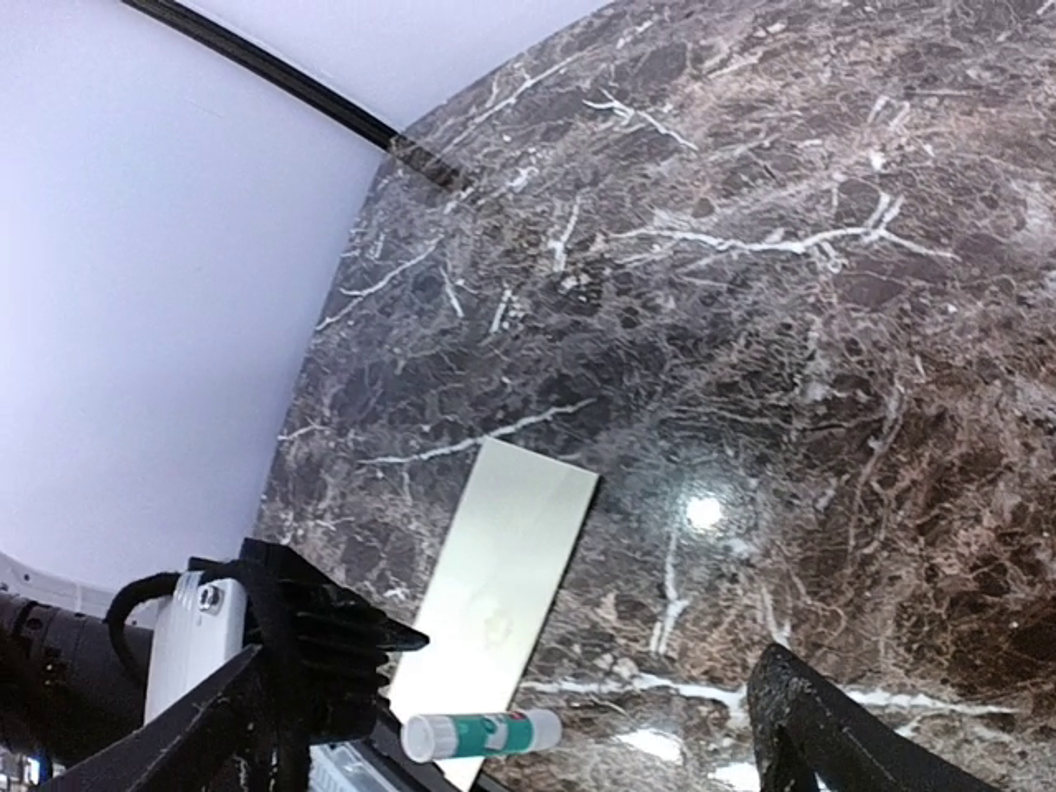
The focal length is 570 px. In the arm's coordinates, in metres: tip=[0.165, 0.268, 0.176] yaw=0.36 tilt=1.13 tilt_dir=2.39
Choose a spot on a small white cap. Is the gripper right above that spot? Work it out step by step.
Small white cap: at (426, 738)
Going straight down, the gripper lands at: (790, 661)
Error right in the picture ≈ -0.139 m
Error up in the picture ≈ -0.028 m
Picture right, in the arm's axes = (cos(yaw), sin(yaw)) = (cos(0.36), sin(0.36)) = (0.936, 0.352)
Picture up, in the arm's axes = (-sin(yaw), cos(yaw)) = (-0.352, 0.936)
Move = error right × picture right + error up × picture up = -0.139 × (0.936, 0.352) + (-0.028) × (-0.352, 0.936) = (-0.120, -0.075) m
Goal = tip + move = (0.165, 0.268) + (-0.120, -0.075) = (0.045, 0.193) m
Length of the move = √((-0.120)² + (-0.075)²) = 0.142 m
Lined up (within 0.02 m)? 0.142 ≥ 0.02, so no
